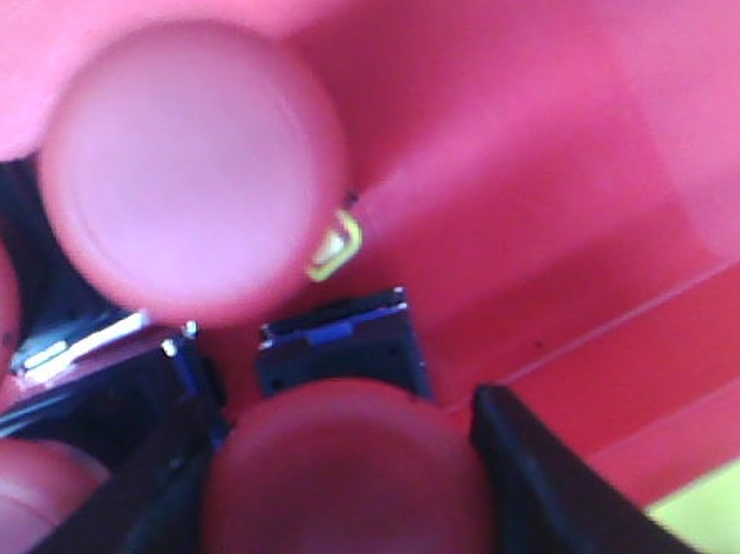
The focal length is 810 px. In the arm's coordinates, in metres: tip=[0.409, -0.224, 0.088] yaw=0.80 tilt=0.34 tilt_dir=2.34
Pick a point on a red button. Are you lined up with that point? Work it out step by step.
Red button: pixel (349, 528)
Where the gripper would land: (356, 458)
Offset right in the image: about -0.001 m
Offset up in the image: about -0.002 m
Image right, in the arm's axes = (cos(yaw), sin(yaw)) = (cos(0.80), sin(0.80)) = (0.697, 0.717)
Image up, in the arm's axes = (-sin(yaw), cos(yaw)) = (-0.717, 0.697)
Move = offset right * image right + offset up * image up = -0.001 * (0.697, 0.717) + (-0.002) * (-0.717, 0.697) = (0.001, -0.002) m
Goal = tip + move = (0.409, -0.224) + (0.001, -0.002) = (0.410, -0.226) m
Distance to move = sqrt(0.001^2 + (-0.002)^2) = 0.002 m
Lined up (within 0.02 m)? 0.002 < 0.02, so yes
